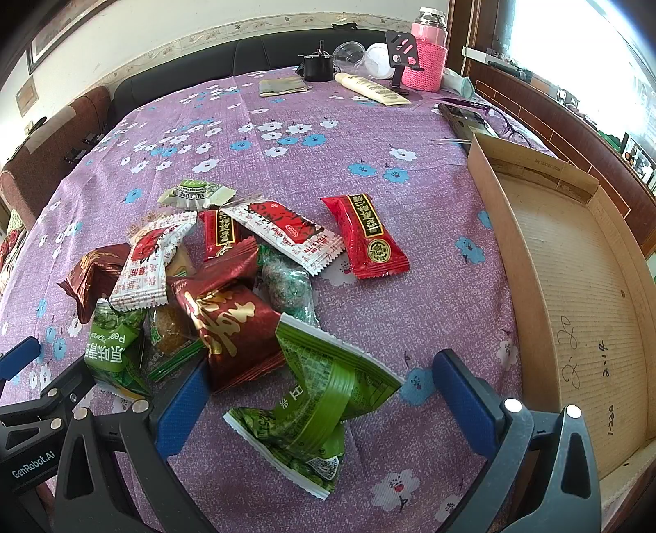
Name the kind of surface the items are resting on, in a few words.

A table with a patterned cloth

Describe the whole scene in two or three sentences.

A pile of small wrapped snacks in red, green, brown and white packaging sits on a purple floral tablecloth, with an open cardboard box to the right. Farther back are a pink-covered bottle, a tube, a small black cup and other odds and ends. Black gripper arms with blue pads reach in from the bottom, and a bright window is at the upper right.

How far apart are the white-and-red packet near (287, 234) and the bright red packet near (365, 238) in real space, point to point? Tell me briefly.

Roughly 1.7 inches in a straight line.

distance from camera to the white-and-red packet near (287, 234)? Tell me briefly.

5.3 inches.

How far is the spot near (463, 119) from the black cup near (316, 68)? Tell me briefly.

Somewhere around 11.3 inches.

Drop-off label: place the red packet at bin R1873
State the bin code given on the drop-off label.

The bin code is R1873.

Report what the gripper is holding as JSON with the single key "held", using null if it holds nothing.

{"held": null}

